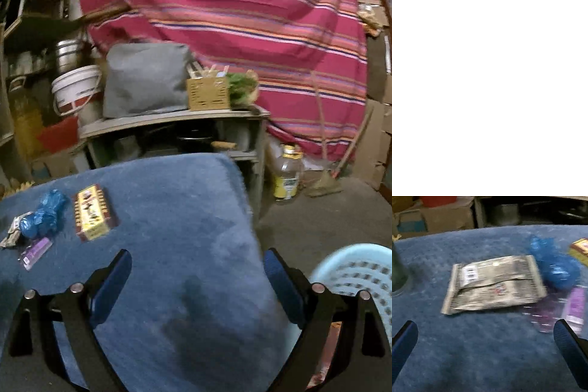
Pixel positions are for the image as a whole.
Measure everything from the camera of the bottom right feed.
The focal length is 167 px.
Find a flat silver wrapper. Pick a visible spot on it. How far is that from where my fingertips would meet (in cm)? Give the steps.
Where the fingertips would meet: at (484, 319), depth ≈ 13.1 cm
Flat silver wrapper: at (494, 284), depth ≈ 20.7 cm
Ahead = object depth - fingertip depth = 20.7 - 13.1 = 7.6 cm
Right of the fingertips ≈ 1.2 cm
Down from the fingertips ≈ -2.4 cm
Total distance = √(ahead² + right² + down²) = √(7.6² + 1.2² + (-2.4)²) = 8.1 cm
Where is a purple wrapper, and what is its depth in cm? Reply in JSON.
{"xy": [573, 306], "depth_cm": 17.6}
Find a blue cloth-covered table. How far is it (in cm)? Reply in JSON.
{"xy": [485, 373], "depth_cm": 13.7}
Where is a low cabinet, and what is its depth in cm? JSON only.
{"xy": [549, 209], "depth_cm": 77.0}
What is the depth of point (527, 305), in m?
0.192
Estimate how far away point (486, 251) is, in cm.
29.8
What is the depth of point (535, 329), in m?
0.169
